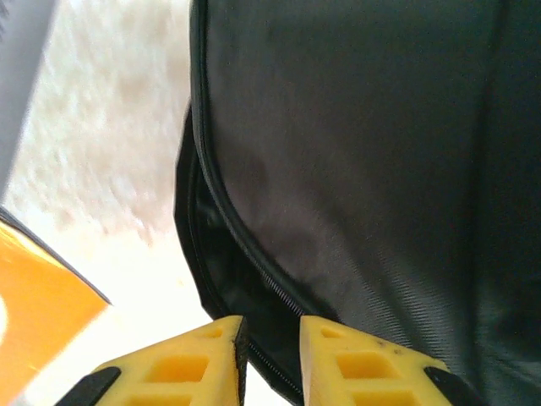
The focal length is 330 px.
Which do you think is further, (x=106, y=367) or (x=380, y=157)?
(x=380, y=157)

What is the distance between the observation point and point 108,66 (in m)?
0.40

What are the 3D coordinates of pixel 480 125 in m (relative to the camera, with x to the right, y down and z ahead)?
(0.082, -0.032, 0.129)

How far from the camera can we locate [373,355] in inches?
2.76

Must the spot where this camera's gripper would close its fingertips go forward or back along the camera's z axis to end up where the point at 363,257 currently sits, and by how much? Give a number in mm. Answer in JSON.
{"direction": "forward", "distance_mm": 58}

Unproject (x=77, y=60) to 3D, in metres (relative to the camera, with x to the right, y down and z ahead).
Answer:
(-0.256, -0.193, 0.435)

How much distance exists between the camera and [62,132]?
0.43 m

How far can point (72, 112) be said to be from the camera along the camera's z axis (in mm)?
426

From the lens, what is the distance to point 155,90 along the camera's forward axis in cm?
35.4

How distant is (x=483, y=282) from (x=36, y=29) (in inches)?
25.51

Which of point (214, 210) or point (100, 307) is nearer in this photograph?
point (100, 307)

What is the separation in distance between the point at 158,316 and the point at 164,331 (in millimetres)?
15

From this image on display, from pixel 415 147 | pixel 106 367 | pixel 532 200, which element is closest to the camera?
pixel 106 367

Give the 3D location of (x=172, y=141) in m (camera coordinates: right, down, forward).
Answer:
(-0.098, -0.065, 0.332)

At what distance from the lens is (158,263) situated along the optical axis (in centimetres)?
32.2

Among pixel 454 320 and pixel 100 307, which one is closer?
pixel 454 320

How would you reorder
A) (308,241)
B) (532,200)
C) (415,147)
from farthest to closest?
1. (308,241)
2. (415,147)
3. (532,200)

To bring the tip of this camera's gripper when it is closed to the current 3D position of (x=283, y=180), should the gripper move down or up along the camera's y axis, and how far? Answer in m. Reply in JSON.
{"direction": "up", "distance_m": 0.049}

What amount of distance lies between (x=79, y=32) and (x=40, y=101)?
0.367 ft

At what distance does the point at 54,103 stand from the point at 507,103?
514 mm

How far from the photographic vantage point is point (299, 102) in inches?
6.45

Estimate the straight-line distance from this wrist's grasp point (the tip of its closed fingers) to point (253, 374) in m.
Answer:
0.19

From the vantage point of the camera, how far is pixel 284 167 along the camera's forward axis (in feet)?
0.56

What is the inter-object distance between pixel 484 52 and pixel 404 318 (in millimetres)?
111

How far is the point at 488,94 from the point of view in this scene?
0.13 metres

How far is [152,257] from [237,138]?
19.5 cm

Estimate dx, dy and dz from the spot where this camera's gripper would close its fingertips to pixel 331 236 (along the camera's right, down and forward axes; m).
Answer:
(0.029, -0.021, 0.066)
